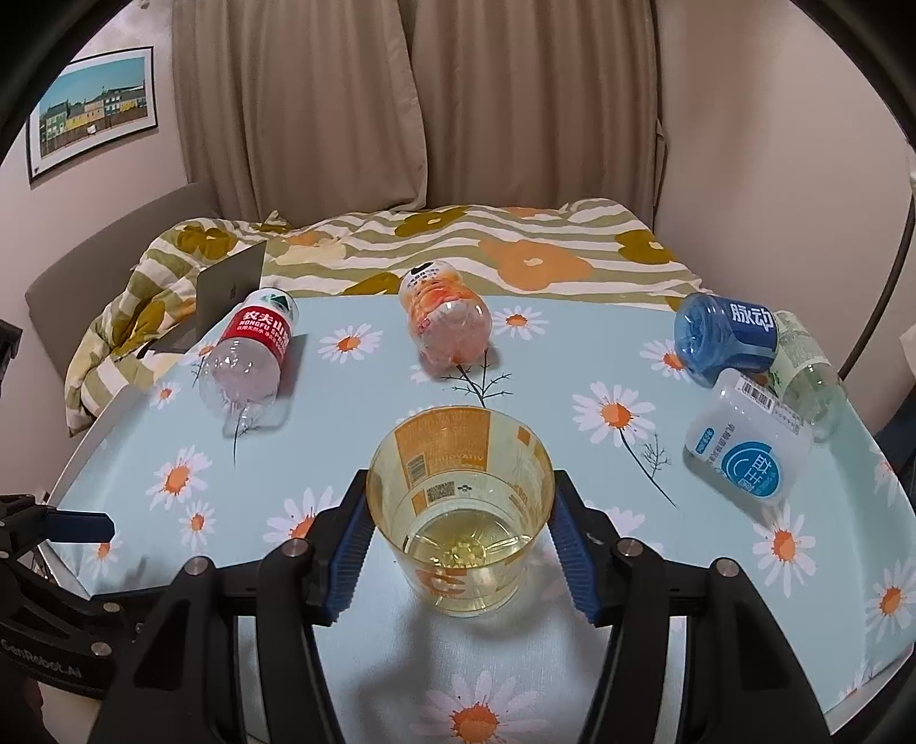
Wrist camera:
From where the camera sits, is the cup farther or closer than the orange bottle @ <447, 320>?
Closer.
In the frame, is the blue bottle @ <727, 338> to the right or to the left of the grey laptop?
Right.
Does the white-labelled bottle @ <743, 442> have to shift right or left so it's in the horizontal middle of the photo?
Left.
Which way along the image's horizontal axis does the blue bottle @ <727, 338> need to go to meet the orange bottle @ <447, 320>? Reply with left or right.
Left.
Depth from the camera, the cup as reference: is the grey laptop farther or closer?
Farther.
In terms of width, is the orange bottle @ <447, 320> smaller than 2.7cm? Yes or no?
No.
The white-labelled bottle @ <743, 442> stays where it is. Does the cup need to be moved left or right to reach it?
Right.
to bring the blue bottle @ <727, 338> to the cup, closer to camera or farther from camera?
Closer.
